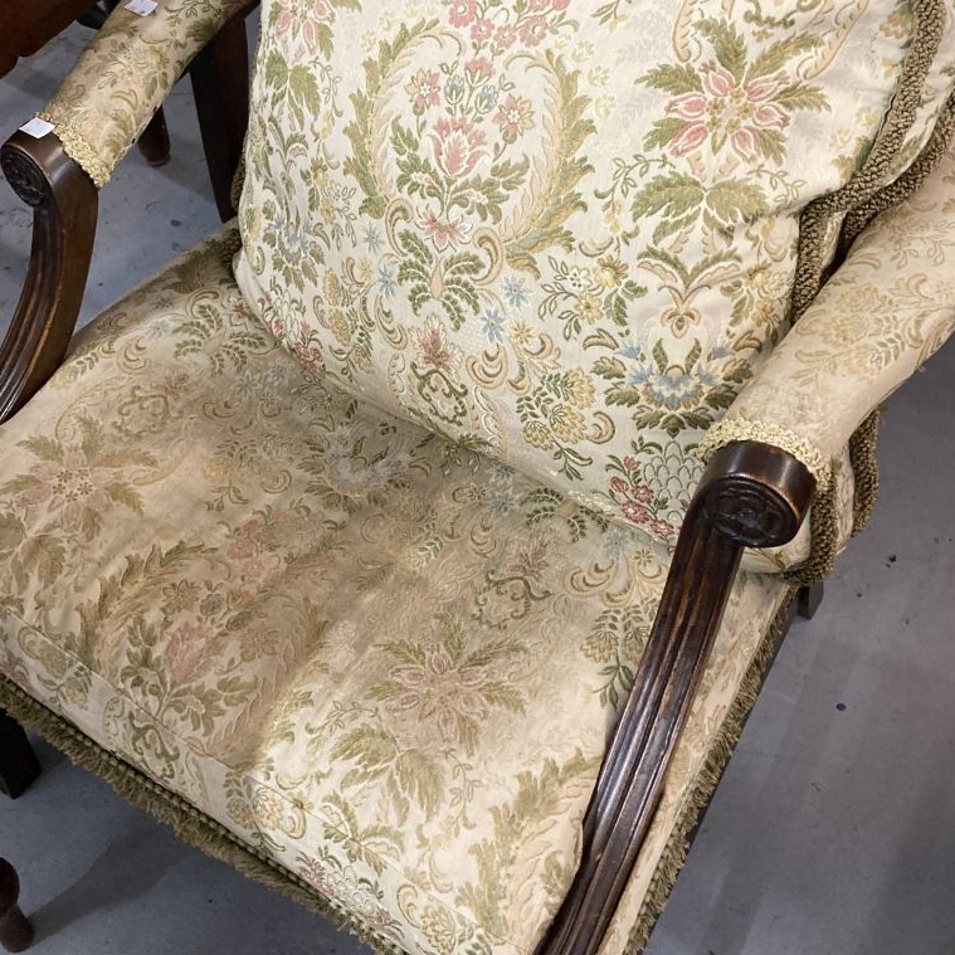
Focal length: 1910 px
(1) Find which of the upholstered seat cushion near (322, 647) and the scrolled chair arm near (775, 492) lies farther from the camera.
Solution: upholstered seat cushion
(2) How far away does the upholstered armrest near (91, 161) sit from the point where this was shot? In feet, please. Leave out the unit.
Solution: 4.8
(3) How much distance separates the camera from point (571, 735)? In feet, please. Leave out the unit.
Solution: 4.1
(4) What's the depth of point (953, 261) in this frame? In feet, please. Leave out the unit.
Solution: 4.2
